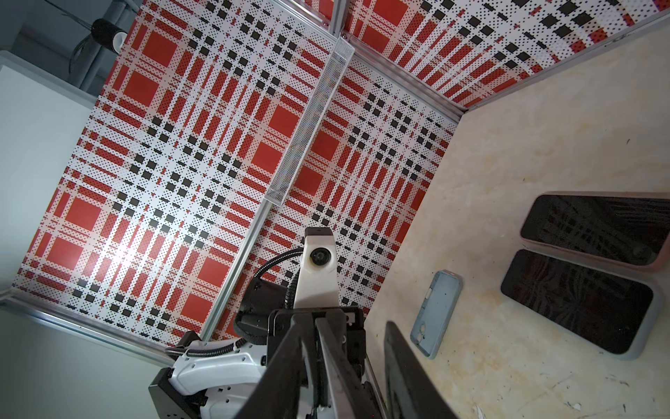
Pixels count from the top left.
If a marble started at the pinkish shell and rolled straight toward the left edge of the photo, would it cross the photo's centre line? yes
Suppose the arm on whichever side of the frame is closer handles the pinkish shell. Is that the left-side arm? no
